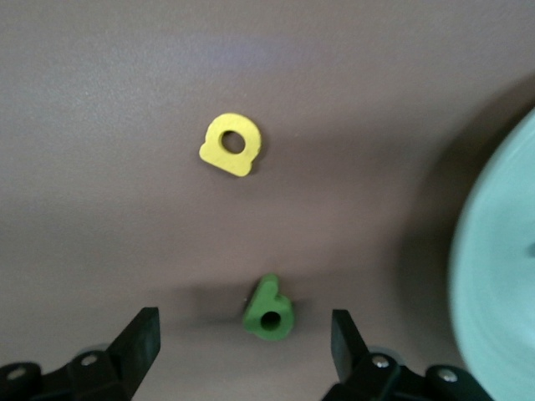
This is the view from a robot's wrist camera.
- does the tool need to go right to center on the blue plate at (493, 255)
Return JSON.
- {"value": true}
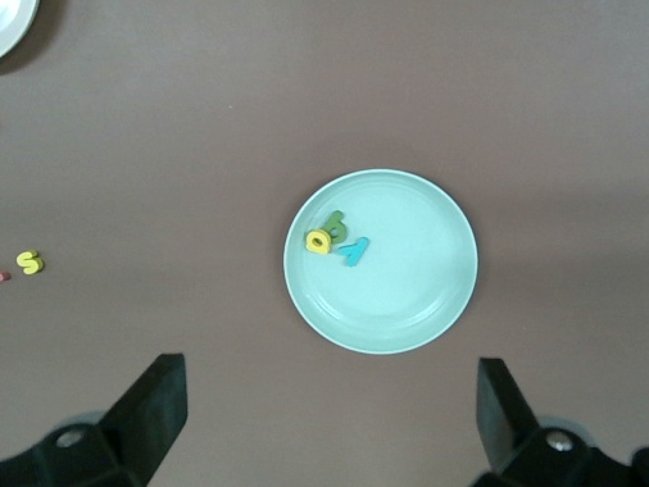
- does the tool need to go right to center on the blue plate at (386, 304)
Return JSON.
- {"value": true}
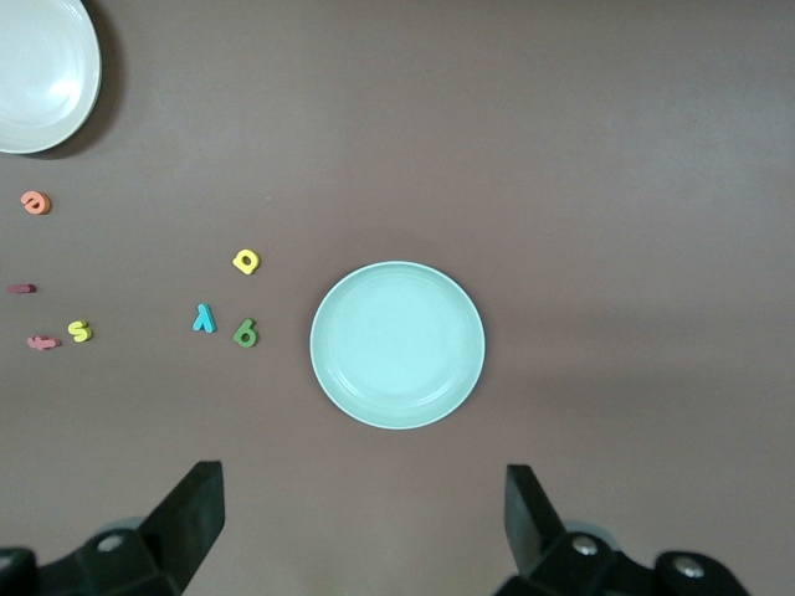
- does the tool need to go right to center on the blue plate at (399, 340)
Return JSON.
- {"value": true}
